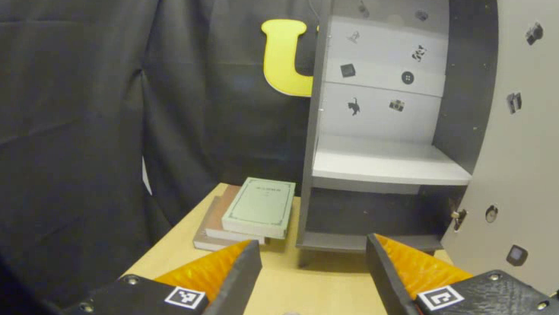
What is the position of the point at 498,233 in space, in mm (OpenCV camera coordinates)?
(371, 180, 279)

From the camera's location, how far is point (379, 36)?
0.58 metres

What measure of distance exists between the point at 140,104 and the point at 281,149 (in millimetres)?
629

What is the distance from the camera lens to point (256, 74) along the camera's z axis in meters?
0.85

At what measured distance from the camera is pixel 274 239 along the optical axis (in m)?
0.73

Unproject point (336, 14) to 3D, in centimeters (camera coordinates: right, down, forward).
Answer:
(15.7, -47.0, 58.0)

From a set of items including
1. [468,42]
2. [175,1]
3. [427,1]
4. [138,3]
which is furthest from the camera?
[175,1]

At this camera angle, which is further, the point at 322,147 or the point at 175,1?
the point at 175,1

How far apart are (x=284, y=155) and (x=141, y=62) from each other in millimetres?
753

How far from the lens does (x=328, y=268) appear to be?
0.61m

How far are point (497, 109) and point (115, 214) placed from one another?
4.228ft

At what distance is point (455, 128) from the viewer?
1.688 ft

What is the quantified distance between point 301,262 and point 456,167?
0.50m

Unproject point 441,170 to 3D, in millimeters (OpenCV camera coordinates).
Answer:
(366, 47, 468)

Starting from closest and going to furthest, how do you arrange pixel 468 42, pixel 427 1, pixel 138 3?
pixel 468 42
pixel 427 1
pixel 138 3

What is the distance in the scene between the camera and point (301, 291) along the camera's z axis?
20.99 inches

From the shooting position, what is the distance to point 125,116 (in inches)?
32.28

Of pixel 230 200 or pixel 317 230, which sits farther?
pixel 230 200

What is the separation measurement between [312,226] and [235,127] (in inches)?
21.27

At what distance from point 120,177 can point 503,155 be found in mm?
1192

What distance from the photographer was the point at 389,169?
481 mm

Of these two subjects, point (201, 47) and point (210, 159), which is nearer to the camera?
point (201, 47)

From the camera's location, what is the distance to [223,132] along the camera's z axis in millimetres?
953
